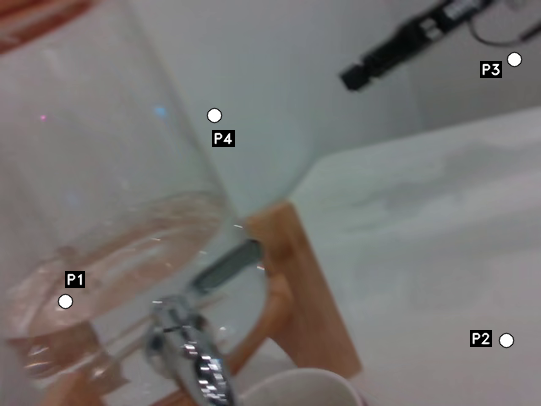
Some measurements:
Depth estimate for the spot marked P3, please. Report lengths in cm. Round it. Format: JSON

{"estimate_cm": 103}

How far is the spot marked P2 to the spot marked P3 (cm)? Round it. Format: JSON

{"estimate_cm": 85}

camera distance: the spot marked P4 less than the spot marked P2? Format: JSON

{"estimate": false}

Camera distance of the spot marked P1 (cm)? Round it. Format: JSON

{"estimate_cm": 27}

